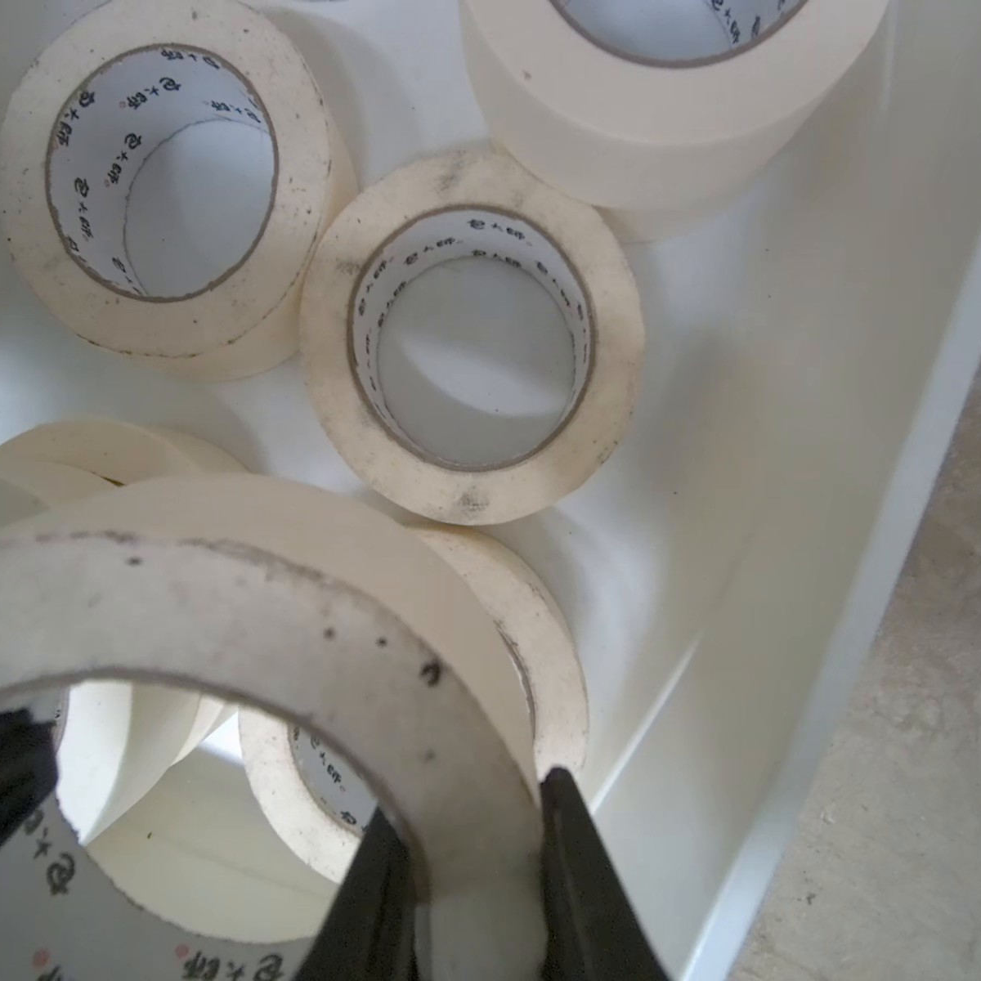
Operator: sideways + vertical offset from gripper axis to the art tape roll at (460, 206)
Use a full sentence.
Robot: To line the gripper up with the art tape roll at (460, 206) in its own frame, it should move 0.3 in left and 3.3 in up.
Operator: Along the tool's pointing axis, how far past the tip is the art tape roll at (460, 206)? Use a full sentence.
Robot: Projected onto the approach axis, the distance from the fingertips to the art tape roll at (460, 206) comes to 5.3 in.
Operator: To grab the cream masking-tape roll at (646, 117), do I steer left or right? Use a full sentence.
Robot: To reach the cream masking-tape roll at (646, 117), the hand has to go right.
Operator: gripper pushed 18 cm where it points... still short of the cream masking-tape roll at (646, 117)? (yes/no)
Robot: No
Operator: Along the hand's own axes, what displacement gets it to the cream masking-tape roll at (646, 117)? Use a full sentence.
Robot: The hand-frame displacement from the fingertips to the cream masking-tape roll at (646, 117) is 1.7 in right, 4.1 in up and 4.1 in forward.
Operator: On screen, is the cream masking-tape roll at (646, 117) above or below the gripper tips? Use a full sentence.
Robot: The cream masking-tape roll at (646, 117) appears above the gripper tips in the picture.
